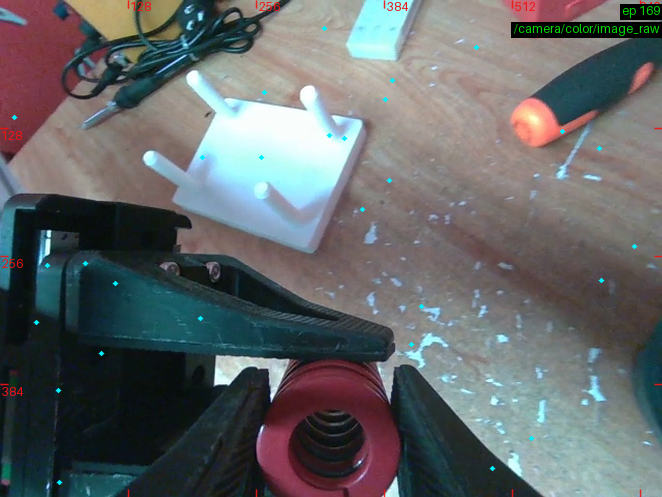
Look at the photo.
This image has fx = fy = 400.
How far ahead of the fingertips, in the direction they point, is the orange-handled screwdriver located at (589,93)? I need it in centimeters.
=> approximately 21 cm
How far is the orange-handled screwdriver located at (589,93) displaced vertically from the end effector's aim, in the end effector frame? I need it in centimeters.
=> 4 cm up
